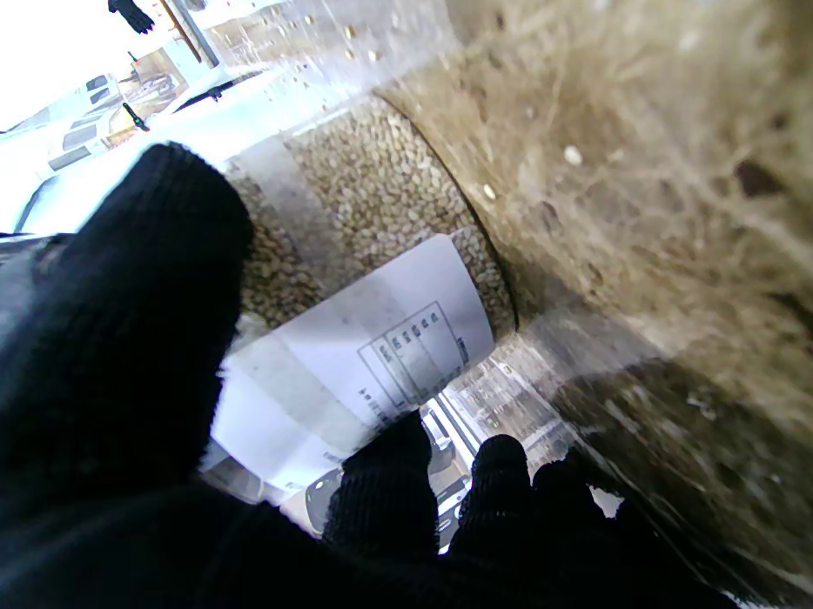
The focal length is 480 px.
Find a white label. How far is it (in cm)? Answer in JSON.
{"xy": [346, 368], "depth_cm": 9.5}
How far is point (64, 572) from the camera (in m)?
0.045
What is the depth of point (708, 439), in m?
0.075
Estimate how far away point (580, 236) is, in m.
0.074
